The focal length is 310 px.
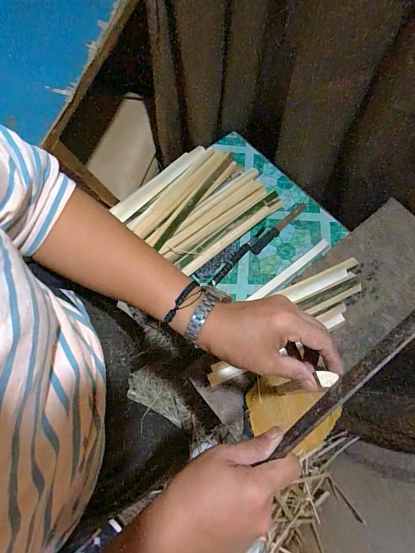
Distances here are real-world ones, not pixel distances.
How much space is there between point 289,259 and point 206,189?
9.14 inches

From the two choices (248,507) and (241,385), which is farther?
(241,385)

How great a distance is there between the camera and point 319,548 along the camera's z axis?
2.111 feet

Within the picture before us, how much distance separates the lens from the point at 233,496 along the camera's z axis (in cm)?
23.5

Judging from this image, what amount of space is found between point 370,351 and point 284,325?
0.43 m

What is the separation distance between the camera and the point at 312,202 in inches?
29.02

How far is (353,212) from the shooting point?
2.705ft

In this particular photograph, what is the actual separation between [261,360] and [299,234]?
19.12 inches

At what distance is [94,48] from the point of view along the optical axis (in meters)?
0.44

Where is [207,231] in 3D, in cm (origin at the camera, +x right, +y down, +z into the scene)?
(0.0, -9.1, 63.4)

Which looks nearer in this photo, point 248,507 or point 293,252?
point 248,507

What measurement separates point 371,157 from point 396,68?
19.7cm

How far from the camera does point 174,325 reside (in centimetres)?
30.0

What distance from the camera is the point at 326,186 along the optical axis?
82.2 cm

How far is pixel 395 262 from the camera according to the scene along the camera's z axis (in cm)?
66.0

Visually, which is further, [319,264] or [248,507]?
[319,264]

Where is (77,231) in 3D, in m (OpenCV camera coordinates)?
(-0.122, -0.042, 0.296)

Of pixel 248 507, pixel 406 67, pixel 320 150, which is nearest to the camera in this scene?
pixel 248 507

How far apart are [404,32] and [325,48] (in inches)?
4.88

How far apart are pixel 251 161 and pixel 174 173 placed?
0.21 m

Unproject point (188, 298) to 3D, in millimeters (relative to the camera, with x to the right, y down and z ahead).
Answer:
(-18, 21, 298)

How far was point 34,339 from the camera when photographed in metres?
0.21

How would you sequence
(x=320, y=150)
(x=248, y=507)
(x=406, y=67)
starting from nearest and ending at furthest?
(x=248, y=507), (x=406, y=67), (x=320, y=150)
